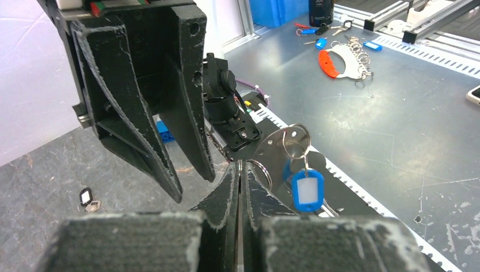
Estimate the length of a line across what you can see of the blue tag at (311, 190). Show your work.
Physical span ≈ 2.3 cm
Edge pixels: (292, 190), (323, 190)
Span in pixels = 323 - 292 = 31 px
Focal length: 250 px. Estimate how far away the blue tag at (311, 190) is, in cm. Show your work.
Distance from the camera = focal length × physical span / span in pixels = 250 × 2.3 / 31 = 18.5 cm
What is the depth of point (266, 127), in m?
0.486
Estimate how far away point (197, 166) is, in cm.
19.0
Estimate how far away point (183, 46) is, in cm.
14.9
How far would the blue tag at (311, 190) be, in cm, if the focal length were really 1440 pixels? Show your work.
Distance from the camera = focal length × physical span / span in pixels = 1440 × 2.3 / 31 = 106.8 cm
